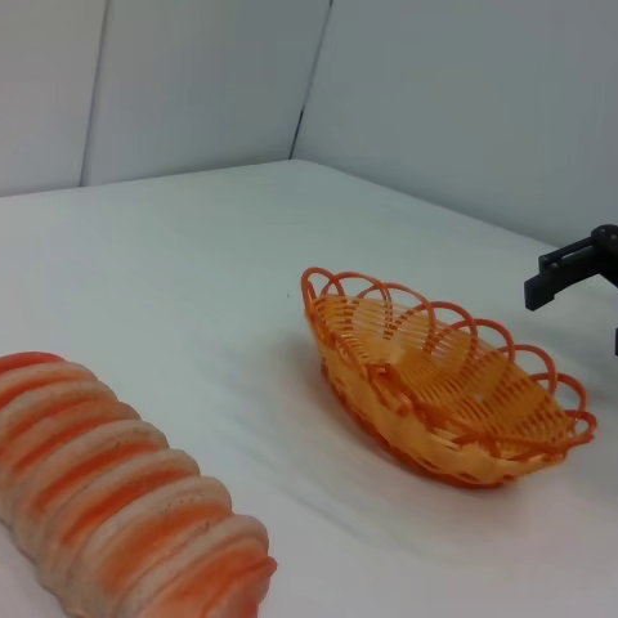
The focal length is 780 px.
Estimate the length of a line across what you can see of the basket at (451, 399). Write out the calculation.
True size: about 12.8 cm
Opposite edges: (315, 334), (573, 447)
Size in pixels = sqrt((573 - 315)^2 + (447 - 334)^2) = 282 px
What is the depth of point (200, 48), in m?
0.70
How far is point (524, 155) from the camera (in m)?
0.82
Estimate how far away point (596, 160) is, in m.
0.79
